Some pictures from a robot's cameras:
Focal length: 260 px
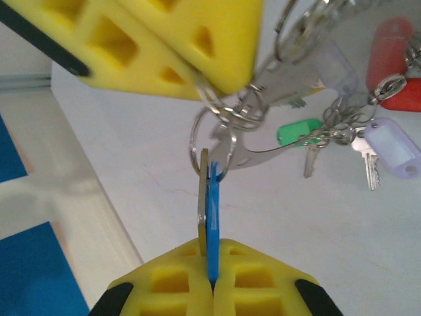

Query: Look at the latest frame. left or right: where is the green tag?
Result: Right
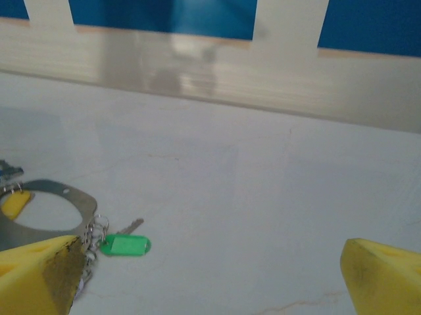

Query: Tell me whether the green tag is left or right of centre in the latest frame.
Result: Left
